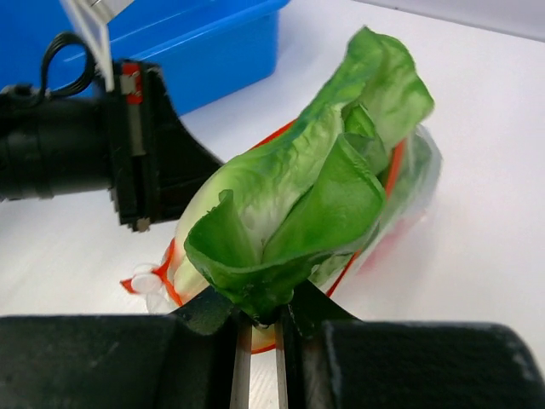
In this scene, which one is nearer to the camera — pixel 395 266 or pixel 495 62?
pixel 395 266

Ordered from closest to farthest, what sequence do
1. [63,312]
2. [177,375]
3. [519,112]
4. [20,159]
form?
[177,375]
[20,159]
[63,312]
[519,112]

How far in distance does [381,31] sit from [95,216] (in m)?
0.516

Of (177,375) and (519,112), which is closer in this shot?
(177,375)

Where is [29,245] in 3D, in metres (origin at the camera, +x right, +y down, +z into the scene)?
(-0.313, 0.049, 0.425)

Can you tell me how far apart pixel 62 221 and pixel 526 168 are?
58.3 cm

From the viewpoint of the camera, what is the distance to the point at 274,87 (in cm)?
50.4

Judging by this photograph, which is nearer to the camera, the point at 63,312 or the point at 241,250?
the point at 241,250

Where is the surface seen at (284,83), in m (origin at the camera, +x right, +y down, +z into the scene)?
(0.019, -0.187, 0.505)

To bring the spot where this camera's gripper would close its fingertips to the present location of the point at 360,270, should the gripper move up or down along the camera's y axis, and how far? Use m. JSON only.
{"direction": "down", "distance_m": 0.047}

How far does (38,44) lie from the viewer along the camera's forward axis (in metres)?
0.548

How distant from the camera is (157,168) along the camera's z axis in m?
0.207

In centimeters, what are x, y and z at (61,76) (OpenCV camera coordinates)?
(-36.1, -22.5, 56.5)

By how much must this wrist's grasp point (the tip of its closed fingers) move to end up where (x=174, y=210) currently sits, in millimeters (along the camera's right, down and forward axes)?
(-63, -18, 79)

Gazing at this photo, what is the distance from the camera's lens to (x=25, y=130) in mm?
170

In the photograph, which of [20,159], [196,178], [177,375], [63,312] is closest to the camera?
[177,375]

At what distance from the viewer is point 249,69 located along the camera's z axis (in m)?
0.476

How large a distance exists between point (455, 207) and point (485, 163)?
0.077 metres

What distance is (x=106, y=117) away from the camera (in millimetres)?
175

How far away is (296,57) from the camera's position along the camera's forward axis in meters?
0.530

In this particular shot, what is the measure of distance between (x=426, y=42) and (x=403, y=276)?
381mm

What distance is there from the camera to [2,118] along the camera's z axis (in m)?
0.167

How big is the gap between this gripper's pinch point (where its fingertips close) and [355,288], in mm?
229

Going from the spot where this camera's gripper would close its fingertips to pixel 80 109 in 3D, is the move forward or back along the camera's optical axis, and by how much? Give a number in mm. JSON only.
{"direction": "forward", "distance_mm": 33}

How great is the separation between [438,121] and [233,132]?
0.276 m

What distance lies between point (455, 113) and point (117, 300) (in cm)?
48.2

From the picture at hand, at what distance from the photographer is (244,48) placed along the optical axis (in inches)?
17.21
